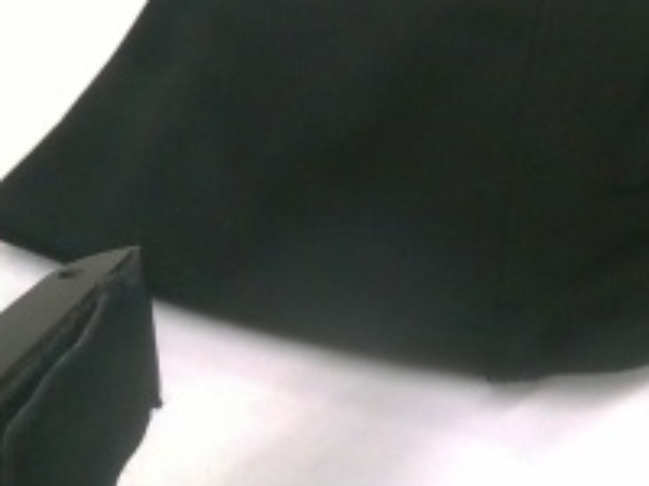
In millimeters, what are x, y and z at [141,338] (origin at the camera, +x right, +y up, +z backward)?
(-24, -13, -95)

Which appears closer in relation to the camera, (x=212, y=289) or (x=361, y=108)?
(x=212, y=289)

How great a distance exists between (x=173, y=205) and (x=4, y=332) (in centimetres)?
10.4

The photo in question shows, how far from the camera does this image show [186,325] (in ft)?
0.536

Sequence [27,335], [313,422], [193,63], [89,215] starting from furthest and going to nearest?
[193,63]
[89,215]
[313,422]
[27,335]

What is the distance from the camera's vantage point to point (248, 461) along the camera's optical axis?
147 mm

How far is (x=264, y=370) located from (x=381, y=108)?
0.252ft

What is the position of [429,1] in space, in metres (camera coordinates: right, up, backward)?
(0.031, 0.070, -0.202)

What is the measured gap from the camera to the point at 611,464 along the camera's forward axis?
144 mm

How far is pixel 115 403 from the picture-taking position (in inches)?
3.40

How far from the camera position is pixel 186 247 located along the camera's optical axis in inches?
6.80

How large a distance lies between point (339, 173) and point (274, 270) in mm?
31

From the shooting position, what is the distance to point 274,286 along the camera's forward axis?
0.167 meters

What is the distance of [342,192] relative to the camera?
0.585ft

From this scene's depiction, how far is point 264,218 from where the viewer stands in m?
0.176

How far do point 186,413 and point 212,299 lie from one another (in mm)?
27

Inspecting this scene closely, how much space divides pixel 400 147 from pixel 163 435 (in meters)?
0.091

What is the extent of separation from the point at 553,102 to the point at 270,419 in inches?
4.26

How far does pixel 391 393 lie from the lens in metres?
0.154

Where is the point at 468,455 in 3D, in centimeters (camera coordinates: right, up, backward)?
(3.0, -4.5, -14.6)

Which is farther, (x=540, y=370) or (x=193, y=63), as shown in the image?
(x=193, y=63)

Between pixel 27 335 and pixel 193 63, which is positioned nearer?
pixel 27 335

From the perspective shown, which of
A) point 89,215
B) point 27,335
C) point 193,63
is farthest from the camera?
point 193,63
